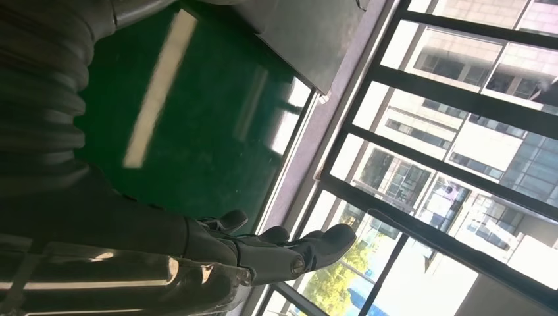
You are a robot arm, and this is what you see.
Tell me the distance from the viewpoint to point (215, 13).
334 mm
